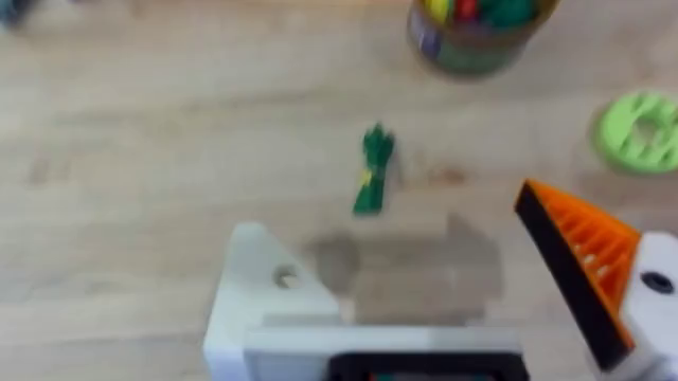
Operator: From the camera's point of view, is the spot at 251,203 more than 90 cm away? Answer yes or no.
Robot: no
Operator: Find the distance between the spot at 478,128 and the spot at 498,60. Round it.
Robot: ~8 cm
Operator: how far apart the spot at 255,128 and the dark green vegetable at 371,183
Round it.
Robot: ~17 cm
